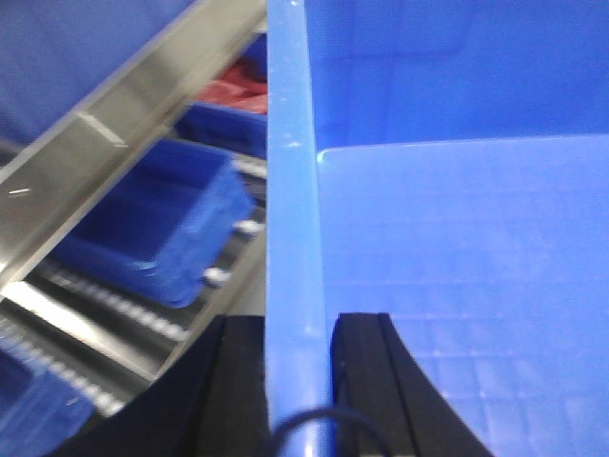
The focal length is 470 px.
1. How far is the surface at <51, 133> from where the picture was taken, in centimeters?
about 47.5 centimetres
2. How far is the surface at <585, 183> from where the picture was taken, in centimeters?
about 31.7 centimetres
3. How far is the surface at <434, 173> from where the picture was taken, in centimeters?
about 31.6 centimetres
